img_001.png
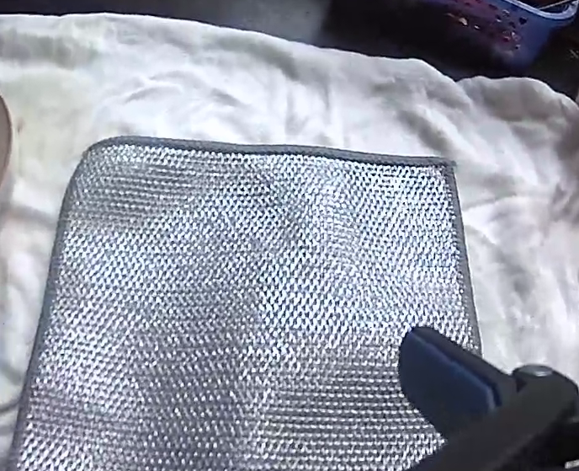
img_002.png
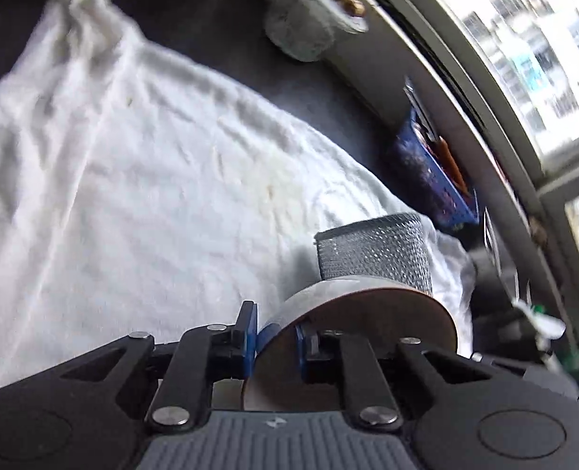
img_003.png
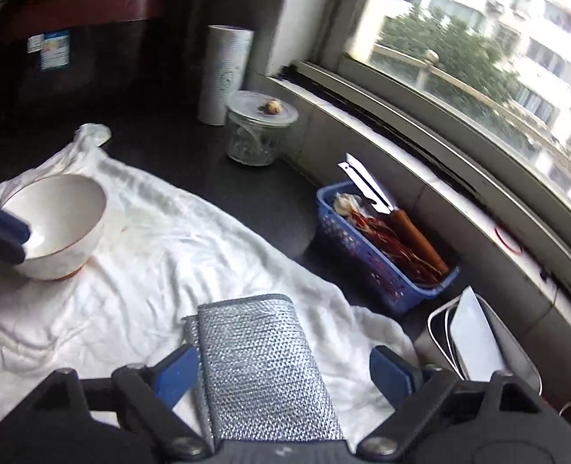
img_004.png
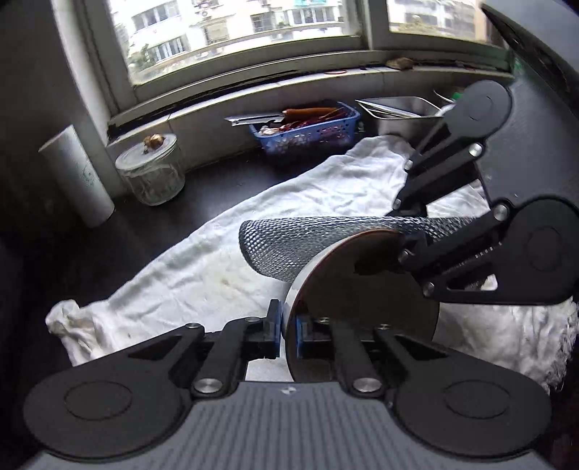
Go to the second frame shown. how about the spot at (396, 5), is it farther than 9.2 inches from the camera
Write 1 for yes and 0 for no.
1
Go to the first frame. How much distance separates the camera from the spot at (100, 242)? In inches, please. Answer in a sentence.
The spot at (100, 242) sits 11.1 inches from the camera.
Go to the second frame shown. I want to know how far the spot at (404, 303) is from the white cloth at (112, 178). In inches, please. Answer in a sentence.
The spot at (404, 303) and the white cloth at (112, 178) are 6.5 inches apart.
